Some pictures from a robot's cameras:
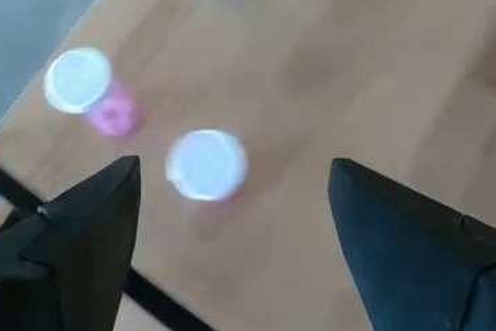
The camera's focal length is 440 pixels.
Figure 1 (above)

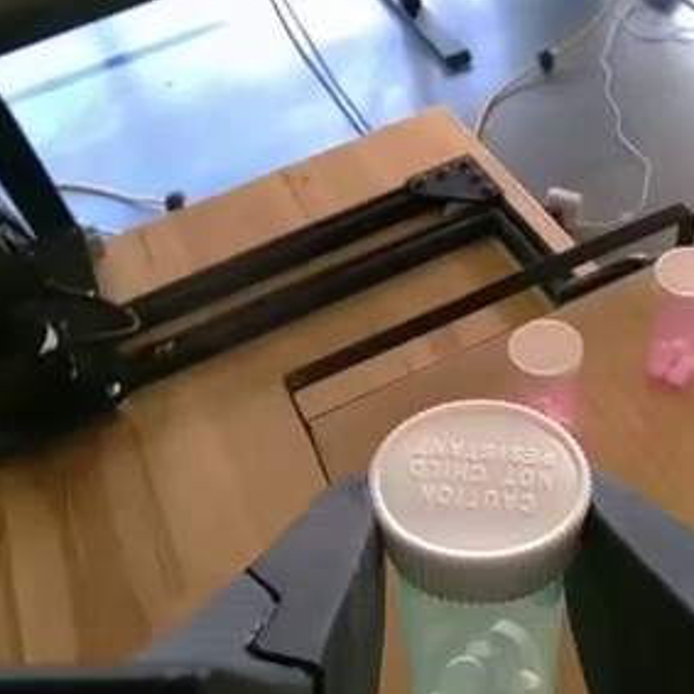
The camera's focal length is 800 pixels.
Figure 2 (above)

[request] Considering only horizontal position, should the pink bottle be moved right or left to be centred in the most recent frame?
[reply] Left.
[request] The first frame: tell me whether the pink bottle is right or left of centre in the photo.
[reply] Left.
